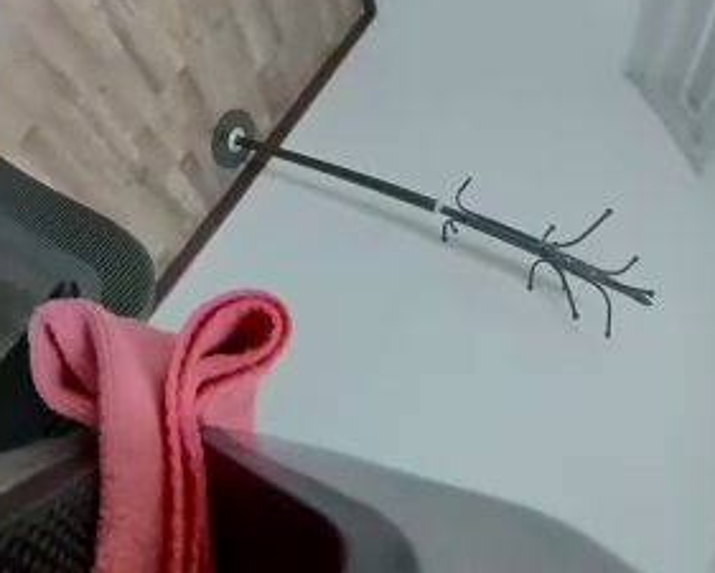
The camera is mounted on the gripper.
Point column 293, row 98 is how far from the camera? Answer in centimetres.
202 cm
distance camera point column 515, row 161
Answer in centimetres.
177 cm
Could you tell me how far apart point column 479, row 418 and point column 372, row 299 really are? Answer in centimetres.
57 cm
